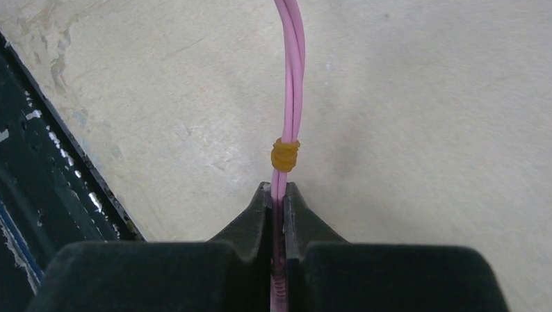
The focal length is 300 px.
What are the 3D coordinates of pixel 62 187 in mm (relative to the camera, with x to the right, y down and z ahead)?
(-136, 20, 193)

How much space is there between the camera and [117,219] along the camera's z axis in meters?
0.186

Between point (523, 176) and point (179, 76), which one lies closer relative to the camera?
point (523, 176)

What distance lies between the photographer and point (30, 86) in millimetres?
205

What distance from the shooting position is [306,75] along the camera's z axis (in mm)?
161

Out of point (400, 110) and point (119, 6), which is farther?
point (119, 6)

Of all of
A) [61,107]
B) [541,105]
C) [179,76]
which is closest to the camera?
[541,105]

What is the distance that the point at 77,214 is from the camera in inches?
7.45

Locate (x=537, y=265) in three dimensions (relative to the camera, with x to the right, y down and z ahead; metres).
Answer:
(0.119, 0.050, 0.133)

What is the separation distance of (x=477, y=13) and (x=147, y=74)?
18.2 centimetres

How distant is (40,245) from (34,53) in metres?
0.129

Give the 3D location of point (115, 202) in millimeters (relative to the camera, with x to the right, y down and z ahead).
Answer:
(-99, 29, 188)

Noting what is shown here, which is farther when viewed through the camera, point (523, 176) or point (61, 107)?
point (61, 107)

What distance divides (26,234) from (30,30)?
0.451 feet

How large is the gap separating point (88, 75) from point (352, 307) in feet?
0.723

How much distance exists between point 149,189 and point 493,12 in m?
0.205

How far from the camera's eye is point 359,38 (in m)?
0.155

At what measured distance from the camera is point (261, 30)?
0.168m

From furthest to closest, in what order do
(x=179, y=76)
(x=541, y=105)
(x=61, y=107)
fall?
(x=61, y=107)
(x=179, y=76)
(x=541, y=105)

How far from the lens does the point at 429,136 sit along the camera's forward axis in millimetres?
146

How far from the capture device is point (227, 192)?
0.558 ft

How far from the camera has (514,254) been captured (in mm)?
135

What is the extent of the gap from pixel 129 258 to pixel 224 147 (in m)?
0.140
